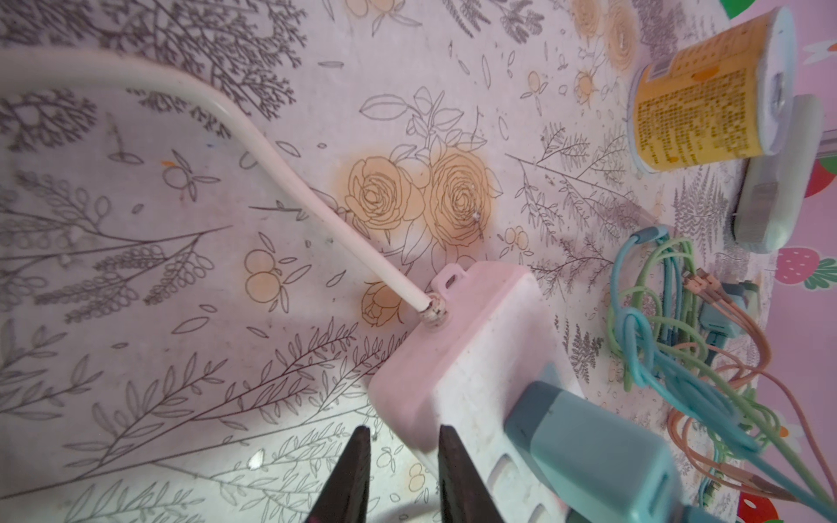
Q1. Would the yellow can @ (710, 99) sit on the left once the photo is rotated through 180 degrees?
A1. yes

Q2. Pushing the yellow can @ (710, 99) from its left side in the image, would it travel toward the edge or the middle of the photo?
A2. the edge

